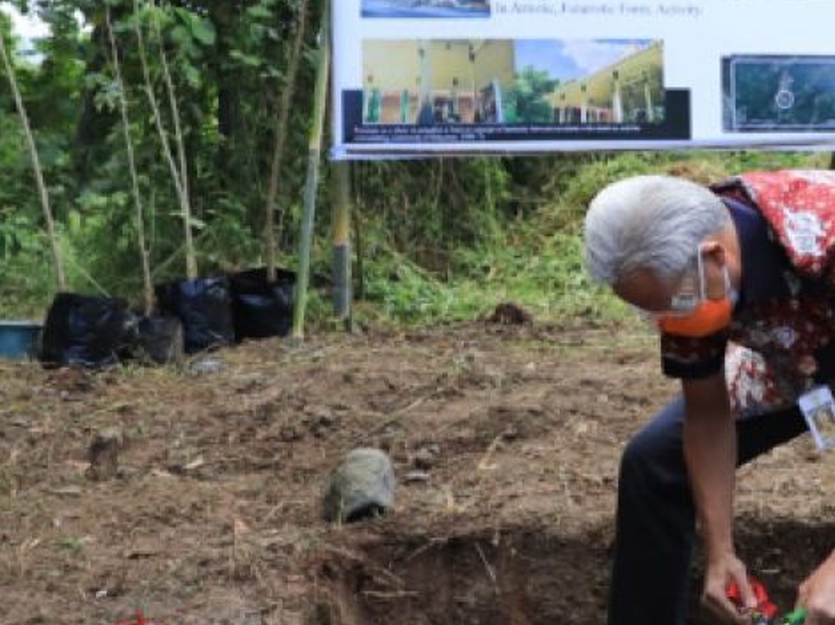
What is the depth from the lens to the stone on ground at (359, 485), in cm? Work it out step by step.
Edges: (358, 447), (358, 521)
Actual size across the line of sight: about 18.4 cm
Size in pixels = 521 - 447 = 74 px
Focal length: about 1440 px
Distance from the camera = focal length * actual size / size in pixels = 1440 * 18.4 / 74 = 358.1 cm
